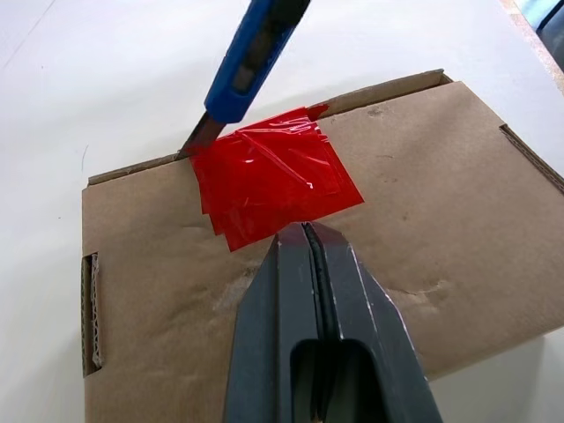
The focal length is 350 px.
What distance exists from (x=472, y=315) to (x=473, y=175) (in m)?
0.046

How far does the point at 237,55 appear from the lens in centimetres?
9.5

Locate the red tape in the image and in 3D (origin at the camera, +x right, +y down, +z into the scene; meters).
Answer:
(274, 174), at (-0.002, -0.012, 0.117)

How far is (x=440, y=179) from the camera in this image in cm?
11.1

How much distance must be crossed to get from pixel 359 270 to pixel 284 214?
4.0cm

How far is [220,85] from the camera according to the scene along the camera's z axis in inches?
4.07

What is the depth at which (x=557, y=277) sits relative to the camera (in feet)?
0.299

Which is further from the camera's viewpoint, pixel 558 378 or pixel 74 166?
pixel 74 166

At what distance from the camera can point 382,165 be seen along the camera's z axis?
0.384 feet

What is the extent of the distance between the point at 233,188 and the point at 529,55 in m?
0.198

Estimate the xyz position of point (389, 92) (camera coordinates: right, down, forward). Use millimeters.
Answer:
(43, -47, 137)

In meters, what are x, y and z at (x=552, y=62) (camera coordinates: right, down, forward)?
(0.154, -0.085, 0.194)

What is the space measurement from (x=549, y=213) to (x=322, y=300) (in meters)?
0.083

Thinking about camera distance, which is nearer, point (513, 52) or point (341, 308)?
point (341, 308)

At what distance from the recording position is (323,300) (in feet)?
0.209

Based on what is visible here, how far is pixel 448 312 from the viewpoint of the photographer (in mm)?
89

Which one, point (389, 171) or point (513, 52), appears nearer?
point (389, 171)

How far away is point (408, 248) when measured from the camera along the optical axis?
100mm
